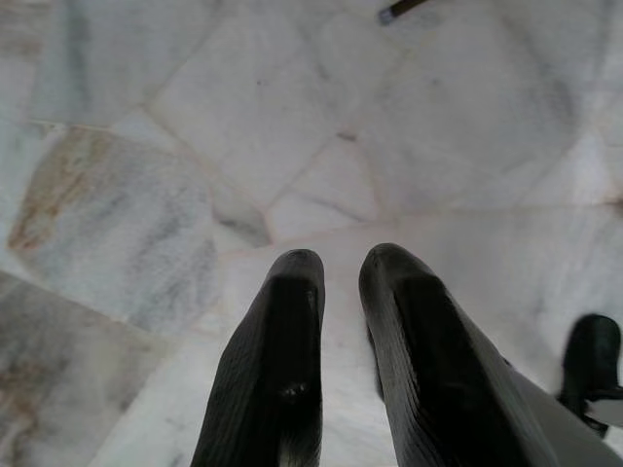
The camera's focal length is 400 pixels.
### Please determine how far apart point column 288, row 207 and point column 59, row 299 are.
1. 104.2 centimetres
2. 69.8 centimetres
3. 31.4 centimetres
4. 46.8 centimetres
4

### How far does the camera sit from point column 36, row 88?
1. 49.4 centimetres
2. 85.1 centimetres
2

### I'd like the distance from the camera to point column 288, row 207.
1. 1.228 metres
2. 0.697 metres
2

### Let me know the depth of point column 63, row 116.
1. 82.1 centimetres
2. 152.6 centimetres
1

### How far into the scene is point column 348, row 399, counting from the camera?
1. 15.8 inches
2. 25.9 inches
2

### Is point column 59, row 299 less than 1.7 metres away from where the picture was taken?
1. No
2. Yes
2

